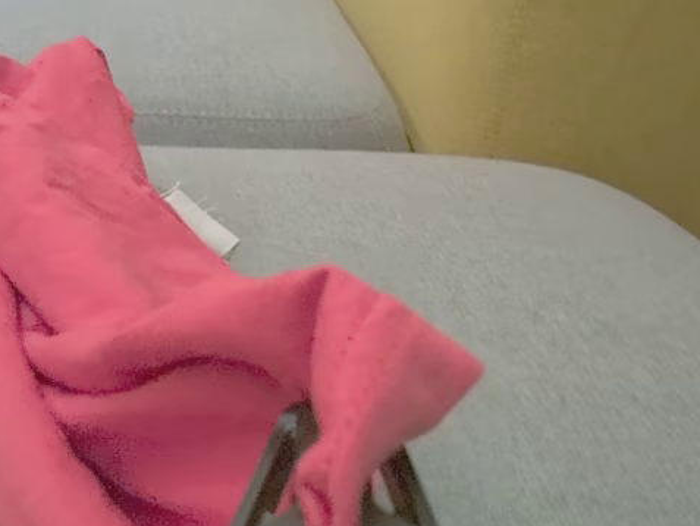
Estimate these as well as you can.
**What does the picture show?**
A gripper is holding a fold of pinkish-red cloth over a grey fabric seat, with a yellow surface behind it.

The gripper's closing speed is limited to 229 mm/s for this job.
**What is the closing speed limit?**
The closing speed limit is 229 mm/s.

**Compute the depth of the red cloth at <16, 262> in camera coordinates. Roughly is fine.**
7 inches, roughly.

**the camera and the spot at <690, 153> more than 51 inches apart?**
No.

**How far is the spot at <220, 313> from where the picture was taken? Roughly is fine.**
It's about 5 inches away.

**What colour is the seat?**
Light grey

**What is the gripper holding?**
Cloth

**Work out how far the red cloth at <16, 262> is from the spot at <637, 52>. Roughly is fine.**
~19 inches

